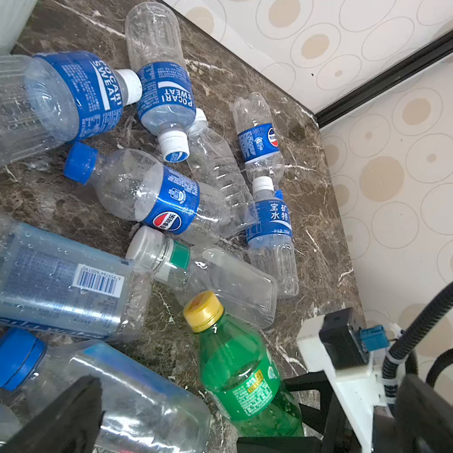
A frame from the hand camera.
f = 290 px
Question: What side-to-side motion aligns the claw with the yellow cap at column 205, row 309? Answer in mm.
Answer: left by 32mm

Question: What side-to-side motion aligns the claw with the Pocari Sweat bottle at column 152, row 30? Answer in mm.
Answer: left by 98mm

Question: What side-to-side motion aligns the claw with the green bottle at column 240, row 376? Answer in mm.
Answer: left by 3mm

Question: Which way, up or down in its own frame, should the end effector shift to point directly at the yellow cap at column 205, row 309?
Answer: down

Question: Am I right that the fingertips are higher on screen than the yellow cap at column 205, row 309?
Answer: no

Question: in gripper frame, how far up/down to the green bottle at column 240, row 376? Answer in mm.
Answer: down by 119mm

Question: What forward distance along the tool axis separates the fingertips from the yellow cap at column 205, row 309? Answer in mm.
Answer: 128mm

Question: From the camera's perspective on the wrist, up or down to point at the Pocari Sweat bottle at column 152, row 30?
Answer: up

